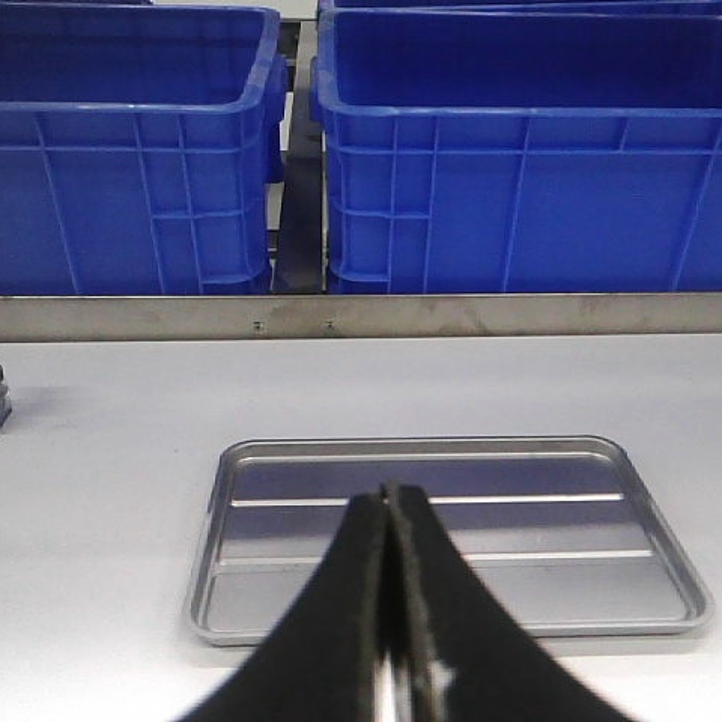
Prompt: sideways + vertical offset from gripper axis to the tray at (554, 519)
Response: 91 mm to the right, 155 mm down

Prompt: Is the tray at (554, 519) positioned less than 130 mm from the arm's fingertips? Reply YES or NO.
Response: NO

